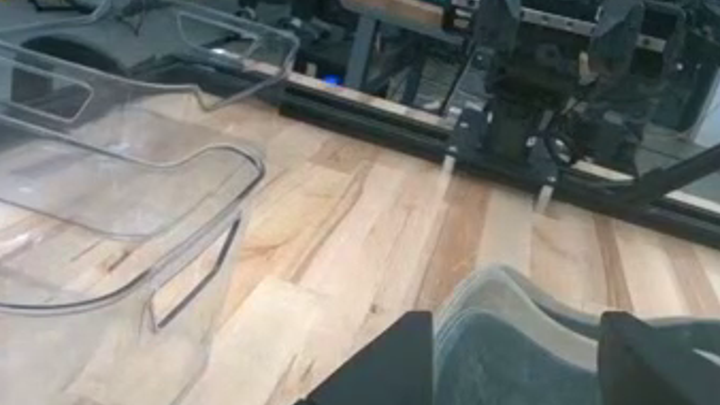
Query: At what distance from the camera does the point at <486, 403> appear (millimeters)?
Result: From where the picture was taken, the point at <486, 403> is about 283 mm away.
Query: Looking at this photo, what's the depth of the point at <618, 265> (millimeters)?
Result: From the viewpoint of this photo, the point at <618, 265> is 595 mm away.
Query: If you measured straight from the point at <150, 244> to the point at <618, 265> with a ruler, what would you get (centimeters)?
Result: The estimated distance from the point at <618, 265> to the point at <150, 244> is 39.0 cm.
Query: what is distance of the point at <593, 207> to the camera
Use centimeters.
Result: The point at <593, 207> lies at roughly 71.2 cm from the camera.
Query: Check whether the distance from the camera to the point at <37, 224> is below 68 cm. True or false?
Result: true
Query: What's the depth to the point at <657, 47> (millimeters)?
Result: The estimated depth of the point at <657, 47> from the camera is 522 mm.
